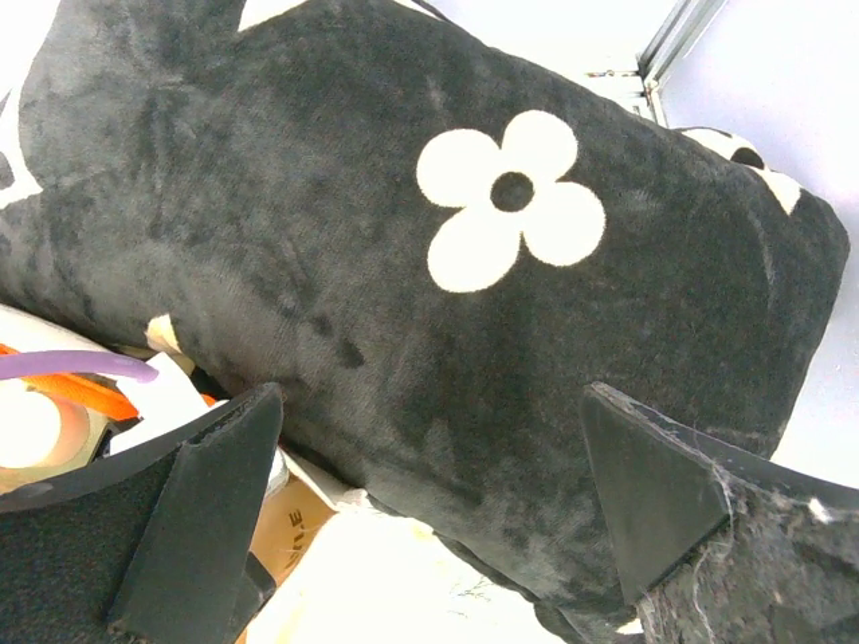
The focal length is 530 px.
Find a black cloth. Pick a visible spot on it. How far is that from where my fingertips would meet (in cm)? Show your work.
Where the fingertips would meet: at (431, 393), depth ~ 14.9 cm
Black cloth: at (401, 309), depth ~ 28.4 cm
Ahead = object depth - fingertip depth = 28.4 - 14.9 = 13.5 cm
Right of the fingertips ~ -1.7 cm
Down from the fingertips ~ -2.9 cm
Distance = sqrt(ahead**2 + right**2 + down**2) = sqrt(13.5**2 + (-1.7)**2 + (-2.9)**2) = 13.9 cm
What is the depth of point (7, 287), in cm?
35.7
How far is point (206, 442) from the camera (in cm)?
10.9
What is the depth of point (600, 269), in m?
0.28
